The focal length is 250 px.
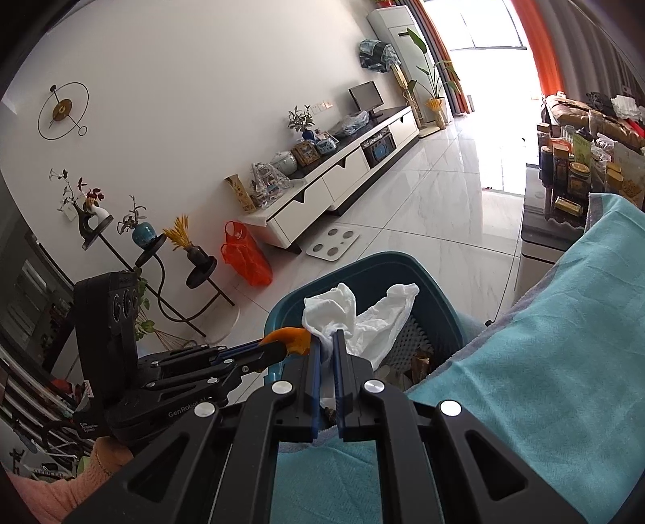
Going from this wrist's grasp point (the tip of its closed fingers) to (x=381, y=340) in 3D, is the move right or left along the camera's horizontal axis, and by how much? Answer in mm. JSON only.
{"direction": "right", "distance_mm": 34}

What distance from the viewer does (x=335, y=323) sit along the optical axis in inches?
5.20

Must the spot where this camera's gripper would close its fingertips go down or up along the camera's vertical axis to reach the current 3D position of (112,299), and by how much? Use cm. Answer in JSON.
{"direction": "up", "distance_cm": 2.5}

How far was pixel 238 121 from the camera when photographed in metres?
1.328

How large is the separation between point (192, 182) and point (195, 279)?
0.596 meters

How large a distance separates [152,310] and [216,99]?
1.385 meters

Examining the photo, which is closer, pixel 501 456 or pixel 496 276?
pixel 501 456

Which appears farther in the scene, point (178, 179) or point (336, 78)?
point (336, 78)

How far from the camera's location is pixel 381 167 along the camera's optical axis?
5.900 ft

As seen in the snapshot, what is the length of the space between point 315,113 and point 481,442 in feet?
7.010

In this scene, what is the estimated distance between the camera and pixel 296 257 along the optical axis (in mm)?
1532

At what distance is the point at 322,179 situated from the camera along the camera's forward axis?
4.877 ft

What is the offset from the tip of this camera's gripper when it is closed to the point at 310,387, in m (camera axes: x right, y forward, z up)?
(-0.006, -0.046, -0.002)

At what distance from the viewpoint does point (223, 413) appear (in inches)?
2.82

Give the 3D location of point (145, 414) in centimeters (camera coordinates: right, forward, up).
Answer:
(-9.9, 9.4, -7.5)

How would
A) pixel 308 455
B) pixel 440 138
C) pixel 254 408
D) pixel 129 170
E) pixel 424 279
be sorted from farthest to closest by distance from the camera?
pixel 440 138 > pixel 129 170 > pixel 424 279 > pixel 308 455 > pixel 254 408

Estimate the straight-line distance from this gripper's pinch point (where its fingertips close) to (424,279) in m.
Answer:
0.141

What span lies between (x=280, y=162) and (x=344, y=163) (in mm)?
433

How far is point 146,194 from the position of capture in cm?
110.1

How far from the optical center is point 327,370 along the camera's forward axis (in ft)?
0.374

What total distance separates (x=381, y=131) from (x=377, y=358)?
2.069m

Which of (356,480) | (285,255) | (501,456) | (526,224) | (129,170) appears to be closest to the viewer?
(501,456)

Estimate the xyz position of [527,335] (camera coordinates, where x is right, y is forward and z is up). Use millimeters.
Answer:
(115, 103, -32)

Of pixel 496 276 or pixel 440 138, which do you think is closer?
pixel 496 276

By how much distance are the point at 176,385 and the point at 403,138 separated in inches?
94.88

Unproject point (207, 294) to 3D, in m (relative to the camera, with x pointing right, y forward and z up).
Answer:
(-0.766, 1.482, -0.100)

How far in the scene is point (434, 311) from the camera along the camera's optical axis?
0.221 m
